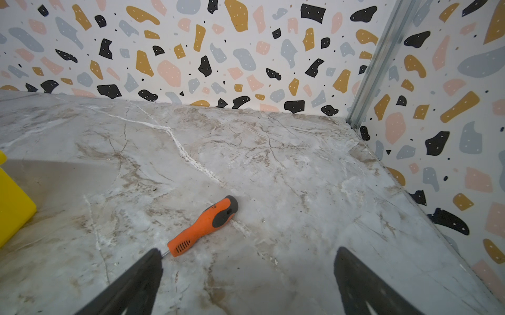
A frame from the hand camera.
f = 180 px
Operator: How far ahead of the fingertips, in the direction they point, is the screwdriver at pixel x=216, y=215? Tell me briefly.
Robot: About 3.3 inches.
Operator: Relative to where the hand is now, is the screwdriver left or right? Tell me briefly.
Robot: From what I can see, left.
